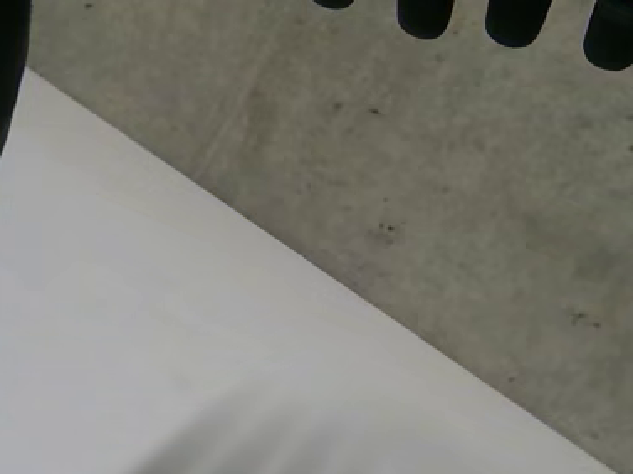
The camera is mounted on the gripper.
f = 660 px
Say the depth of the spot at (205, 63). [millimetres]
Somewhere near 719mm.
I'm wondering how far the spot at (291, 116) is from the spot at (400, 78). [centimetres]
The distance is about 11.9cm.
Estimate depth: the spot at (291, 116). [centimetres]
About 69.7cm from the camera.
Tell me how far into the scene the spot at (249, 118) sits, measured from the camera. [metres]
Close to 0.712m.
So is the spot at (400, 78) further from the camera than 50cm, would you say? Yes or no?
yes
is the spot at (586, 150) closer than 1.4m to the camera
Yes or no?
yes
